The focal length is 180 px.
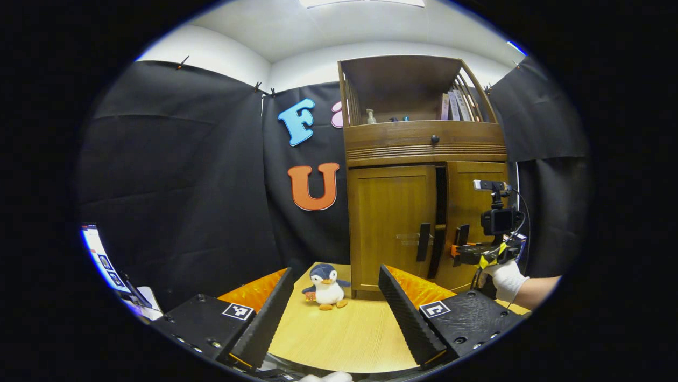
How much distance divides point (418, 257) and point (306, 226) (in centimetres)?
69.2

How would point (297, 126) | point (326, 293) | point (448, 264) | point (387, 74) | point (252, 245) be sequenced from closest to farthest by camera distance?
point (448, 264) → point (326, 293) → point (387, 74) → point (252, 245) → point (297, 126)

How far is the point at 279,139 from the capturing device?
0.991 meters

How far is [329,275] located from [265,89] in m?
1.402

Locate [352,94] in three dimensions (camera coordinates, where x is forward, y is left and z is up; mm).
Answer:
(652, -61, 485)

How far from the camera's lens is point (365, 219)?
1.662 ft

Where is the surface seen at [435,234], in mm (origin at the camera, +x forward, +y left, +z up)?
(445, -289, -145)

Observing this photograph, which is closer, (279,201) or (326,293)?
(326,293)

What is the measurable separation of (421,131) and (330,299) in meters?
0.701

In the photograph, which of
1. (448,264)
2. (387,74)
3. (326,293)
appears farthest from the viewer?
(387,74)

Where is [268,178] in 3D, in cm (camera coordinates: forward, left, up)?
(99.8, 43.6, 8.8)

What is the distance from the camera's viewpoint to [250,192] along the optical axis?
2.780 ft

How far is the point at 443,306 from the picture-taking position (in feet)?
0.201

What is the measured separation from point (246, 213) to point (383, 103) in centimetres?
95.5

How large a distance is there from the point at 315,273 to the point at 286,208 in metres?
0.576

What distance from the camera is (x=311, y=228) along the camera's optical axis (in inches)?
38.65

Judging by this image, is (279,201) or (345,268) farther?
(279,201)

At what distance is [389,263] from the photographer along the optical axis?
1.636ft

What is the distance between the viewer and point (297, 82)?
3.256 feet

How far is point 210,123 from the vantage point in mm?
628

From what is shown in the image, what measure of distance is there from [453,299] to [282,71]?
5.326 ft

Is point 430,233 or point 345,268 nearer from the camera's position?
point 430,233

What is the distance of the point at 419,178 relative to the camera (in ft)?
1.467
